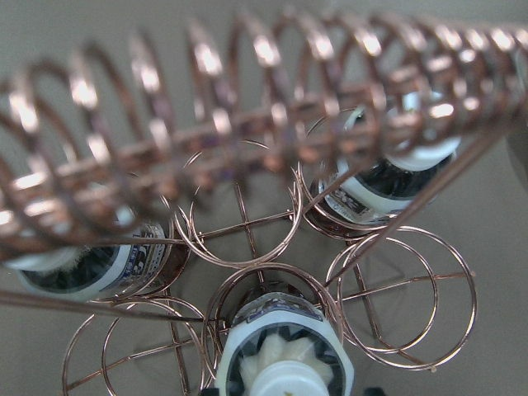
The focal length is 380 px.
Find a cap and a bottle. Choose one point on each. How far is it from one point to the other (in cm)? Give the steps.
Cap: pixel (286, 377), depth ≈ 15.5 cm
Bottle: pixel (283, 350), depth ≈ 18.2 cm
Offset across the image ≈ 0.0 cm
Depth offset = 18.2 - 15.5 = 2.7 cm
Straight-line distance = √(offset across the image² + depth offset²) = √(0.0² + 2.7²) = 2.7 cm
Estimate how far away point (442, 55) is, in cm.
13.8
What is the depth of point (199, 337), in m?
0.340
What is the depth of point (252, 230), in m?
0.363
